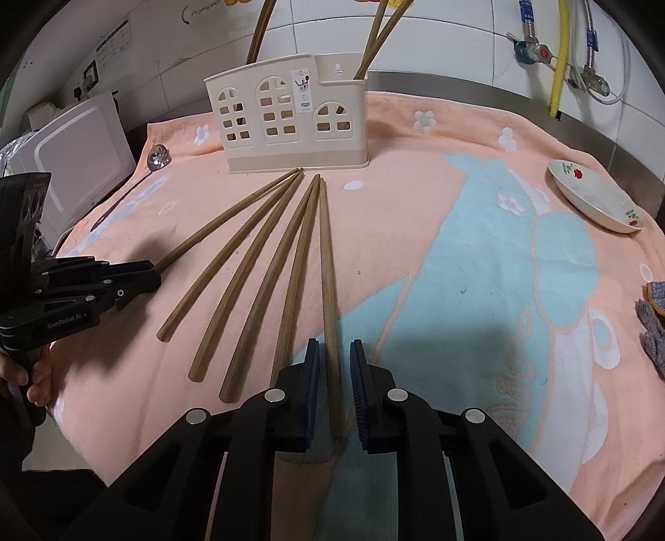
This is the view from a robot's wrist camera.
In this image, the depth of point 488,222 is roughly 19.5 centimetres.
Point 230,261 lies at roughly 18.5 centimetres from the camera.
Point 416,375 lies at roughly 11.7 centimetres from the camera.
